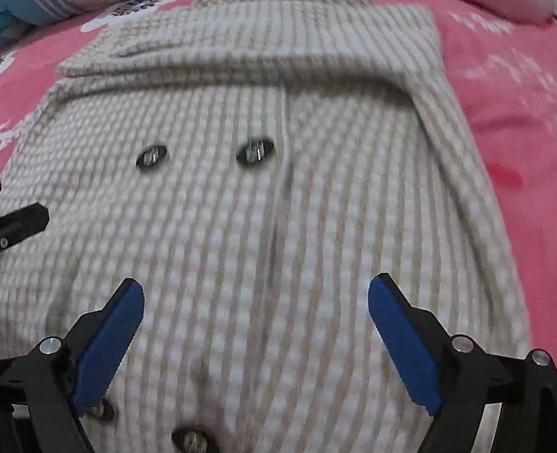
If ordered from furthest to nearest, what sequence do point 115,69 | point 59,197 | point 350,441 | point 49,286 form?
point 115,69, point 59,197, point 49,286, point 350,441

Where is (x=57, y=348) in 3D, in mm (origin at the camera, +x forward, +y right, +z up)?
(65, -58, -34)

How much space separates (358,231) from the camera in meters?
0.203

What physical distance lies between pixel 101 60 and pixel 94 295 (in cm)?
26.5

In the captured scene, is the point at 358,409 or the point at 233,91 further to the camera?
the point at 233,91

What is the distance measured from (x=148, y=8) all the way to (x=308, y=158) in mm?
493

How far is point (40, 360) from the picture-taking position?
6.0cm

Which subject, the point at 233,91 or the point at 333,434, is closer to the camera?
the point at 333,434

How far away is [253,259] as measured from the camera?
0.642 ft

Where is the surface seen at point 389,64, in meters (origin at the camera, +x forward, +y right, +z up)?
(0.241, 0.101, 0.140)

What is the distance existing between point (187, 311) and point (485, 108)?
0.326 metres

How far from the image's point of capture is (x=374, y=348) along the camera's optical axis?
6.60 inches

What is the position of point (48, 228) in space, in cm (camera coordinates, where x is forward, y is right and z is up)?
(20.6, -18.5, -0.6)

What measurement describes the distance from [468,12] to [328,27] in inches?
13.35

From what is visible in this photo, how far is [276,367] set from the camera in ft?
0.537

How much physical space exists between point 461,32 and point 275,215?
403 millimetres

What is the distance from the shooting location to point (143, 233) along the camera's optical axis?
0.199 metres

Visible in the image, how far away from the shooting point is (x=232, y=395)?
15.5 centimetres

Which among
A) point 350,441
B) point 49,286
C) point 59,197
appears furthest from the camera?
point 59,197

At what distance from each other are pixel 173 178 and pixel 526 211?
293 mm

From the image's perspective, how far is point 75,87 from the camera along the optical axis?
0.883 feet

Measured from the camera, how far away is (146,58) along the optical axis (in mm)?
262

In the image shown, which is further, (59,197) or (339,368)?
(59,197)
